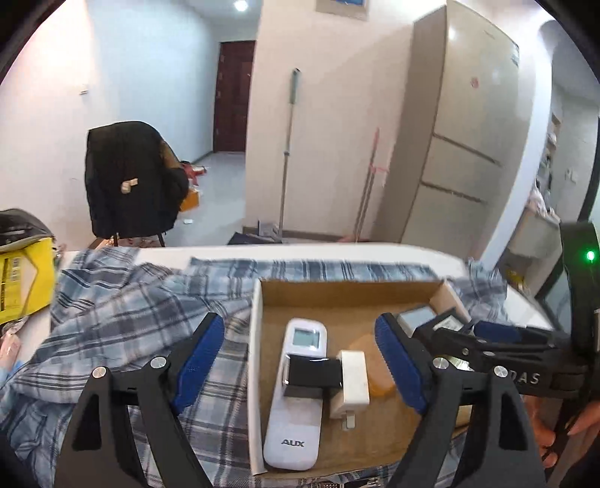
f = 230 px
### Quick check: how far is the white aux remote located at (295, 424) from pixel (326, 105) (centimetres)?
146.5 cm

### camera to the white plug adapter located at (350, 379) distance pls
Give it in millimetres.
150 mm

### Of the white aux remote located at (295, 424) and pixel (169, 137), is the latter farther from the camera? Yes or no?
yes

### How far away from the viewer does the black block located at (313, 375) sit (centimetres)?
14.9 cm

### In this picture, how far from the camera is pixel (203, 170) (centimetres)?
275.0 cm

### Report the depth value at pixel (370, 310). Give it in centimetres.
26.1 cm

